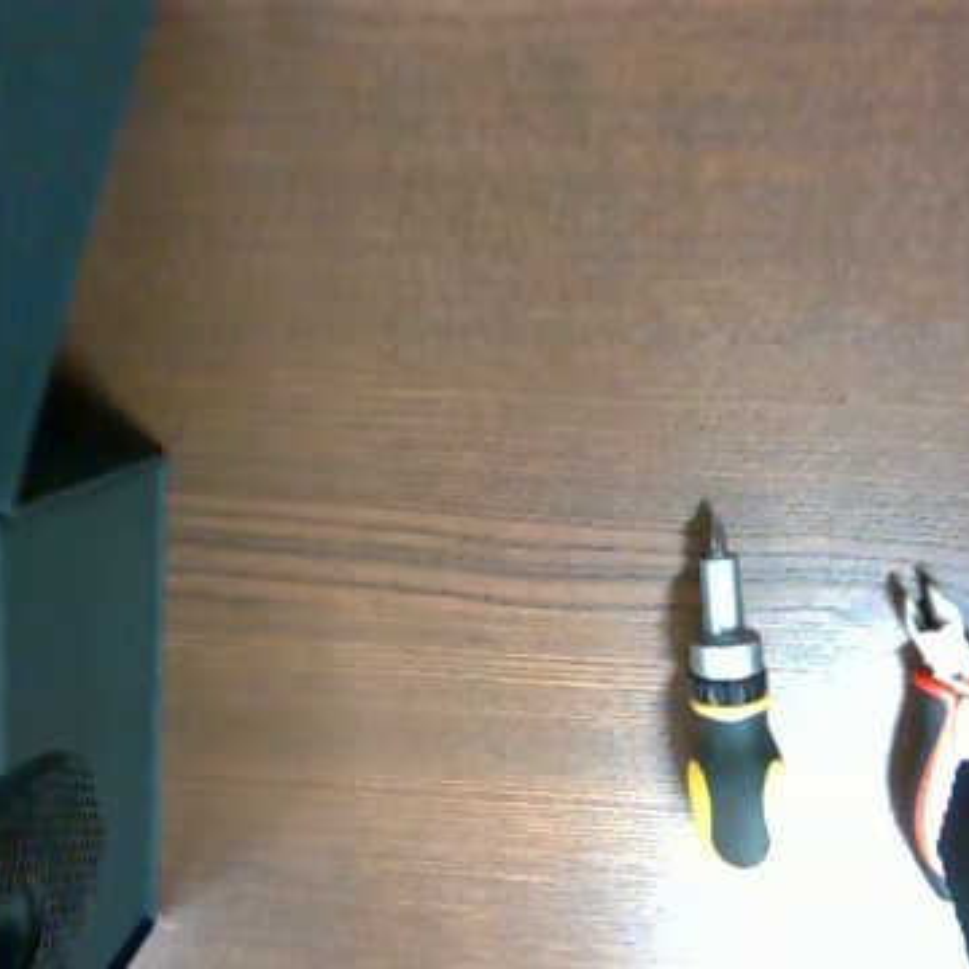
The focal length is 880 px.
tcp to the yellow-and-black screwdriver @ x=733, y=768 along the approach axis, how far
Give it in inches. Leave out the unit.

5.3

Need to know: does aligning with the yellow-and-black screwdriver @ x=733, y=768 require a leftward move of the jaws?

No.

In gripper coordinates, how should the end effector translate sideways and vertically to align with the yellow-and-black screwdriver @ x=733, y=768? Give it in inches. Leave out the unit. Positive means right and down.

(2.5, 4.7)

